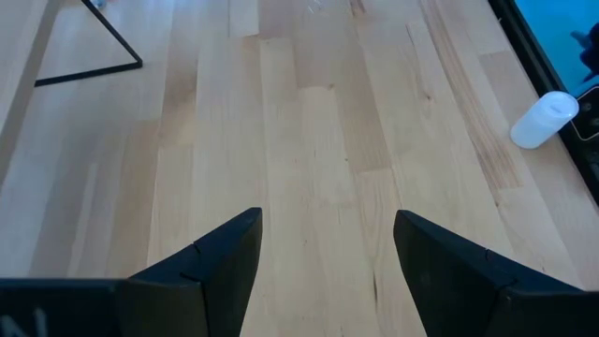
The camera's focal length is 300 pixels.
Q: Find the true width of the white bottle. Give it in m.
A: 0.035
Q: What distance is the white bottle from the camera at (m)?
A: 0.287
